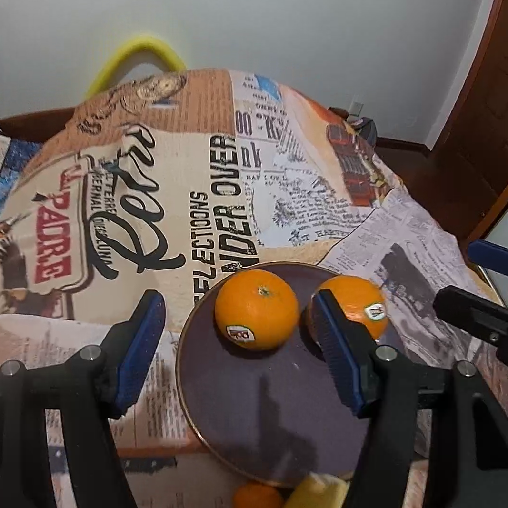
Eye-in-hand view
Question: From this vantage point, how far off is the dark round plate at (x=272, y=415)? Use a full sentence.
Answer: The distance between the lens and the dark round plate at (x=272, y=415) is 18cm.

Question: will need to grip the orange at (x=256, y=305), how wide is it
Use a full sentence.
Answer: The width across the orange at (x=256, y=305) works out to 6cm.

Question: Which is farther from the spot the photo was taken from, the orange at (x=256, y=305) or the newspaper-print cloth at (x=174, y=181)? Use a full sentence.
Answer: Comparing how far the orange at (x=256, y=305) and the newspaper-print cloth at (x=174, y=181) are from the camera, the farther is the newspaper-print cloth.

